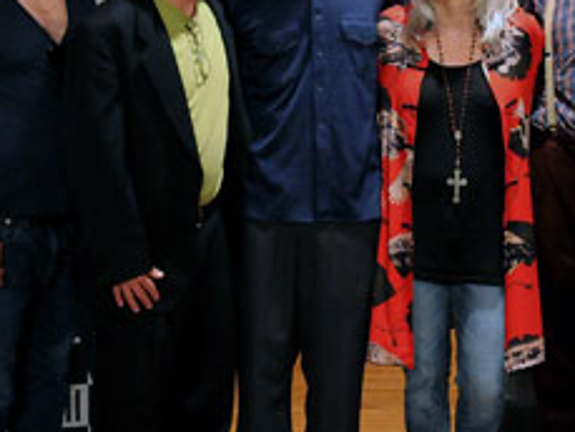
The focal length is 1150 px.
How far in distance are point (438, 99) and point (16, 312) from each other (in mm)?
1221

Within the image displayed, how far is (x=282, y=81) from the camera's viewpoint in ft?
9.67

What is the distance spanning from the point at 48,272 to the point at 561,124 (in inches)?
55.6

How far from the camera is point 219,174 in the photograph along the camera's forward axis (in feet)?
9.43

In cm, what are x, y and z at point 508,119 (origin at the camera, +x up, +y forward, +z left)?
(25, 296, -57)

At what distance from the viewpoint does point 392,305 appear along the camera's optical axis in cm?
306

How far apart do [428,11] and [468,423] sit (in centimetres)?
111

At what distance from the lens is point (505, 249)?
9.80ft

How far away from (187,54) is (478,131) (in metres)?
0.77

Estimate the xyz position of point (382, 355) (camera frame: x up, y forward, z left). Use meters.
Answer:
(-0.37, 3.06, -0.25)

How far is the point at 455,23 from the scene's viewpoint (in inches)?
118

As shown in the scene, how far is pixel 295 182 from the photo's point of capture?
2944 millimetres

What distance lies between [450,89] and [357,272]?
532 mm

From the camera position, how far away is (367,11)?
298 cm

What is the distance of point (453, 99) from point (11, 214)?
3.83 feet

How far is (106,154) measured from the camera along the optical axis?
272 cm

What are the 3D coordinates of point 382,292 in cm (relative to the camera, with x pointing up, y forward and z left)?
(-20, 307, -25)

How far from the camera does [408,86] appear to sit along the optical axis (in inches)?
117
